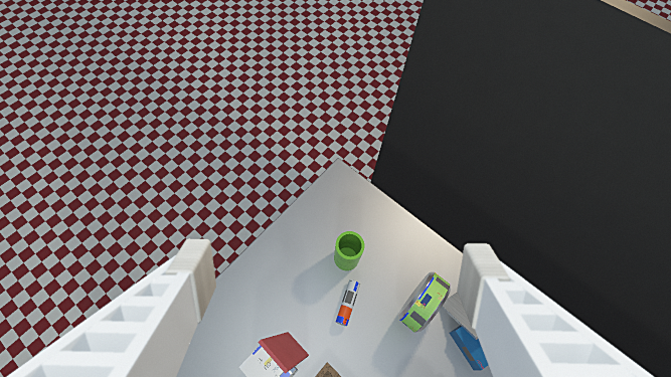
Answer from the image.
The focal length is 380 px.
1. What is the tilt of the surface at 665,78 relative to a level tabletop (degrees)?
Approx. 90 degrees
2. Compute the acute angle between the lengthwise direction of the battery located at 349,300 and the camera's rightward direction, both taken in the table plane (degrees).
Approx. 70 degrees
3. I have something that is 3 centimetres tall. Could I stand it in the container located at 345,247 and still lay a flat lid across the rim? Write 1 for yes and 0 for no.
1
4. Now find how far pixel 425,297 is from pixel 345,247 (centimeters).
Approx. 16 centimetres
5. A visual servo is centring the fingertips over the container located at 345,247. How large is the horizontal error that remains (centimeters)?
Approx. 14 centimetres
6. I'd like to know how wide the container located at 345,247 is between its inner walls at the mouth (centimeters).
Approx. 3 centimetres
